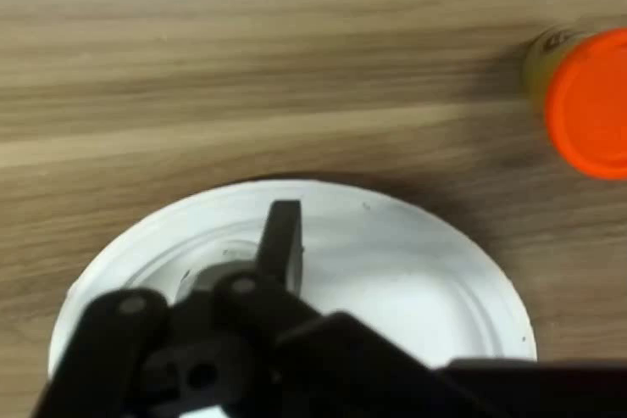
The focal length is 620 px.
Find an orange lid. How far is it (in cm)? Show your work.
Location: (626, 85)
Edges: (624, 28), (624, 178)
Apparent size = 178 − 28 = 150 px
Real size ≈ 5.2 cm
Distance from the camera = focal length × real size / apparent size = 620 × 5.2 / 150 = 21.5 cm
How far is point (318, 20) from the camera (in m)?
0.248
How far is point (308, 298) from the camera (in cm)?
28.7
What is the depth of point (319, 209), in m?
0.249
